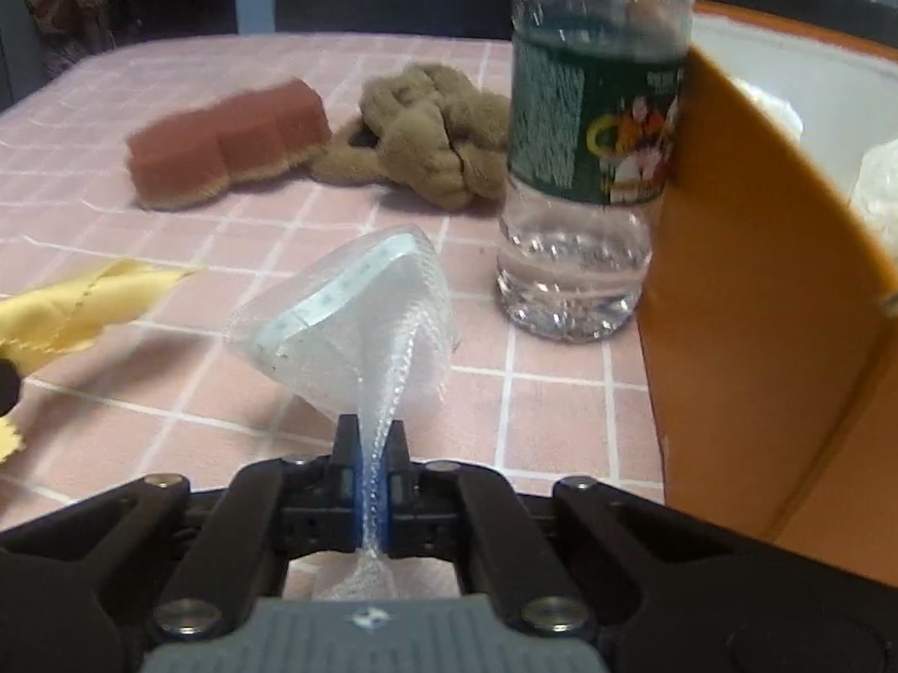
- Pulling the reddish sponge @ (189, 157) toward the side edge of the photo it's farthest from: left or right?
= right
- If the robot shifts sideways to the camera's right, does it go toward or away from the reddish sponge @ (189, 157)?
= away from
